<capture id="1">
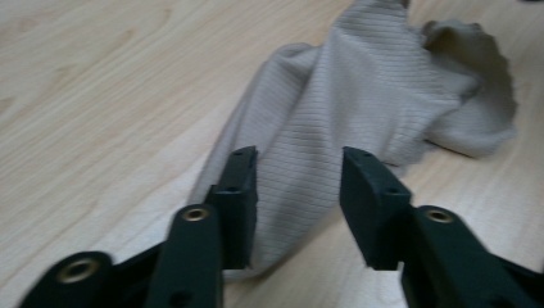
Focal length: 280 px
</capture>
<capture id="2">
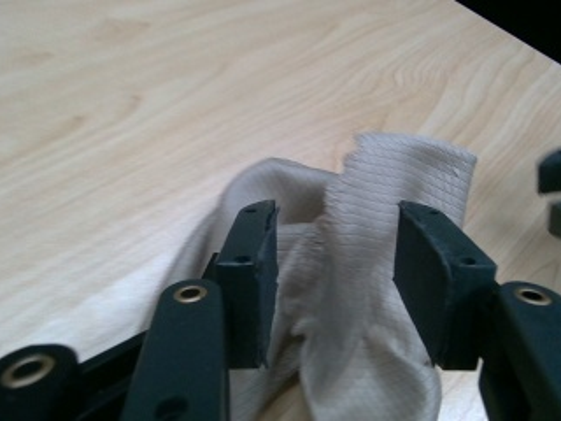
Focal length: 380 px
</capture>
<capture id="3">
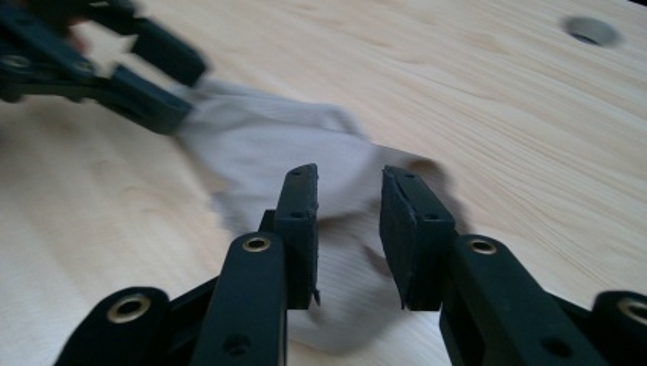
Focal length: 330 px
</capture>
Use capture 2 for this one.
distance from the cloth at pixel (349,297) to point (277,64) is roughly 198 millimeters
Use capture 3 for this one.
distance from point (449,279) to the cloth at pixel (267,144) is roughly 157 millimeters
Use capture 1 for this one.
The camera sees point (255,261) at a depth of 123 millimeters.
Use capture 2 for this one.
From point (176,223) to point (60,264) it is 49 millimeters.
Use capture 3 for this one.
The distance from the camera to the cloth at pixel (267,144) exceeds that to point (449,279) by 136 millimeters.
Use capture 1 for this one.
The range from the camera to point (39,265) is 123 millimeters.
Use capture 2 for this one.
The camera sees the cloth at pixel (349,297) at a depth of 119 millimeters.
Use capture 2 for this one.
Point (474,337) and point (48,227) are 170 millimeters apart.
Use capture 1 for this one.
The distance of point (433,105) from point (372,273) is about 98 millimeters.
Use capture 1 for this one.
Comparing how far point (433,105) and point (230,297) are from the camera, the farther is point (433,105).
